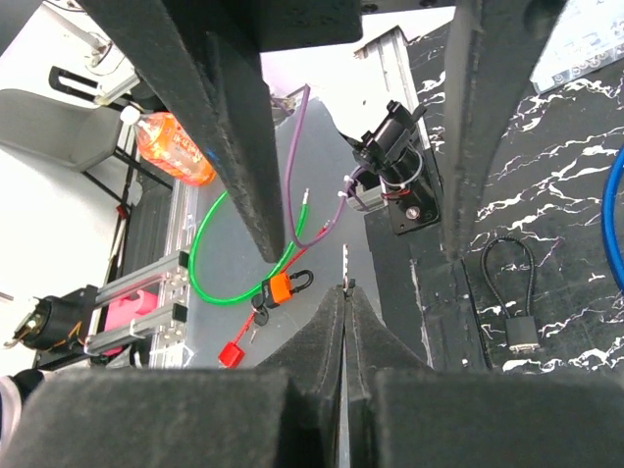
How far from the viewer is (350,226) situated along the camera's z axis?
65.4 cm

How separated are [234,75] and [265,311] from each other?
58.1cm

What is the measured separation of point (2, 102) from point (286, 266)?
7.507 feet

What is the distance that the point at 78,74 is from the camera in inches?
66.20

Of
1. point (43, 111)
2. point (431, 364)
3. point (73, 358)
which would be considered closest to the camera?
point (431, 364)

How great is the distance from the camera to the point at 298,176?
770mm

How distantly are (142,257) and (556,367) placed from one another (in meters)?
2.310

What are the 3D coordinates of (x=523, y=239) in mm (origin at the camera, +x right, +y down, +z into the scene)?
(253, 7, 487)

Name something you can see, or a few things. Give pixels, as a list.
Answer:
- small black cable padlock (523, 335)

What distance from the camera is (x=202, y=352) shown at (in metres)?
0.733

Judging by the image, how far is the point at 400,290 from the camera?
556 millimetres

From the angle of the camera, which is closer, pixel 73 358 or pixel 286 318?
pixel 286 318

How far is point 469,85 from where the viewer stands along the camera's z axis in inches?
3.87

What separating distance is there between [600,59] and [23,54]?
285.7 centimetres

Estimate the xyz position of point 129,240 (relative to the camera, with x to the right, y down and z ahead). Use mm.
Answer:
(-1057, 41, 2574)

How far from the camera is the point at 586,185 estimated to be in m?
0.469

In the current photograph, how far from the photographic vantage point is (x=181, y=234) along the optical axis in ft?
2.991

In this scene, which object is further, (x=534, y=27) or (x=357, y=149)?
(x=357, y=149)
